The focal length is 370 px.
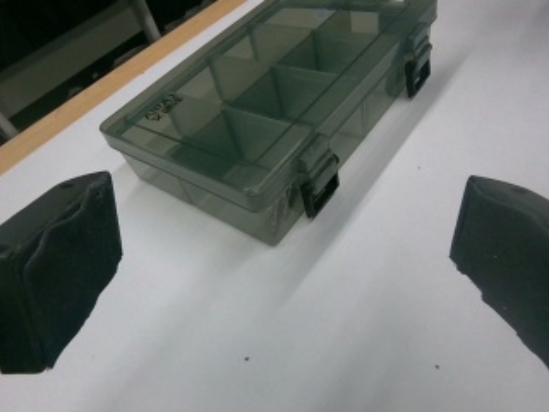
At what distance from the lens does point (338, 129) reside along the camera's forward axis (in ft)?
0.657

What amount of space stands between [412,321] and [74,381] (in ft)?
0.510

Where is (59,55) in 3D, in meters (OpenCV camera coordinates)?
(-0.885, -0.617, 1.483)

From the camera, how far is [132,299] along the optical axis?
194 millimetres

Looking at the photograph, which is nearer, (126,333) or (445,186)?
(126,333)

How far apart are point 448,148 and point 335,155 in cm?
7.4

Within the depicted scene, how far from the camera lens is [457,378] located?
140 millimetres

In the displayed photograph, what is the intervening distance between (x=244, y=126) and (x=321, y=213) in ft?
0.211

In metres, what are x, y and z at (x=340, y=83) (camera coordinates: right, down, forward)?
(0.036, -0.067, 0.206)

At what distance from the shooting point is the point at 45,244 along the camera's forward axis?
66 mm

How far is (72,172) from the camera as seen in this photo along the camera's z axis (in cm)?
28.7

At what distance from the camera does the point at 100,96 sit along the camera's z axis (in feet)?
1.339

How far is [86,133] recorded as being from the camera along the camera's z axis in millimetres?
324

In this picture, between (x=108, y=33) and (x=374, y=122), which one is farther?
(x=108, y=33)

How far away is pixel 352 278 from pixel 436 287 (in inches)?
1.42

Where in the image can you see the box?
(273, 112)

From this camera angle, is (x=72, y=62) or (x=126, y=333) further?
(x=72, y=62)

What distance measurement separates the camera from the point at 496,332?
0.487ft
